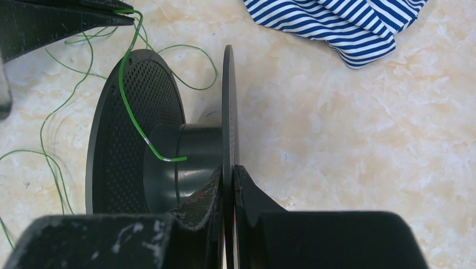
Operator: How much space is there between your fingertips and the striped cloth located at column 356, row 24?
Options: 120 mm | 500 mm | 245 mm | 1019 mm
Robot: 245 mm
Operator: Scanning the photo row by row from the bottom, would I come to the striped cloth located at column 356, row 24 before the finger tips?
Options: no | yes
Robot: no
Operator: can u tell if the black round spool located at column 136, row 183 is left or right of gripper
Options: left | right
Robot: left
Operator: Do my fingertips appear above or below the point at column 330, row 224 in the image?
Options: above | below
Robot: above
